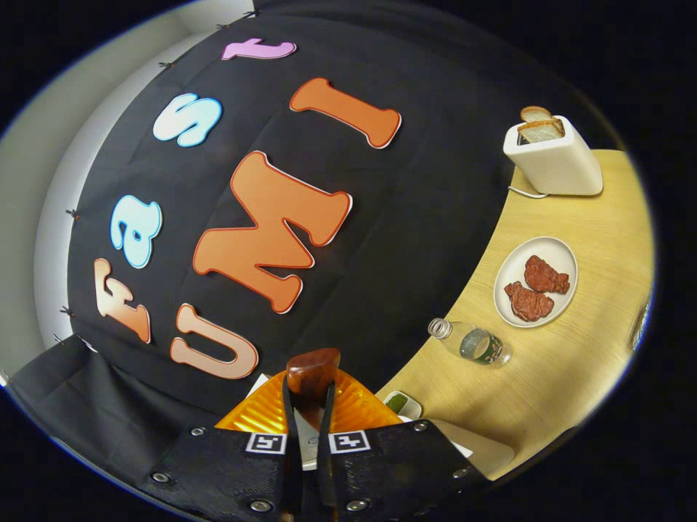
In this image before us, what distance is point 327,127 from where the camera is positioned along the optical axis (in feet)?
1.662

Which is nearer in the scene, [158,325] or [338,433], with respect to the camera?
[338,433]

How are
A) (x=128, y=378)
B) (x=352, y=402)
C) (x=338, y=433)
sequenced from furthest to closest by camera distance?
1. (x=128, y=378)
2. (x=352, y=402)
3. (x=338, y=433)

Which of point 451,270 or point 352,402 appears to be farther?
point 451,270

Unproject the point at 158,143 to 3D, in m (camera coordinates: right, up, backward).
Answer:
(-0.539, 0.417, -0.431)

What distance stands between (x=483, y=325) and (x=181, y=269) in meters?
0.794

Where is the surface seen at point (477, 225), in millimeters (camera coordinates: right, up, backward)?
(393, 121, -618)

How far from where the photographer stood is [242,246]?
0.534 metres

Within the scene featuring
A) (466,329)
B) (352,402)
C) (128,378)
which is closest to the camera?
(352,402)

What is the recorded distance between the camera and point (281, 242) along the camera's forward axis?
54.8 centimetres

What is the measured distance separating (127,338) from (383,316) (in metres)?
0.955

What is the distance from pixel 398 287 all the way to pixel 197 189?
2.020 feet

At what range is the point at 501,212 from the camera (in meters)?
0.622

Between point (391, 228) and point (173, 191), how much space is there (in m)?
0.603

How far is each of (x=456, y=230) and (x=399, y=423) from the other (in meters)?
0.641

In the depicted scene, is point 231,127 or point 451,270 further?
point 451,270

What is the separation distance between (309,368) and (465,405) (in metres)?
0.475

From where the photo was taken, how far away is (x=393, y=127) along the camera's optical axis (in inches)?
20.84

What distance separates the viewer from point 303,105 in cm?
48.1

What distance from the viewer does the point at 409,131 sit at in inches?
21.12

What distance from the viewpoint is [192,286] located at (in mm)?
539

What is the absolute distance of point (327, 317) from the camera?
61.3 centimetres

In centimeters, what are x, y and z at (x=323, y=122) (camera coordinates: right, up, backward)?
(-4.6, 40.5, -50.2)
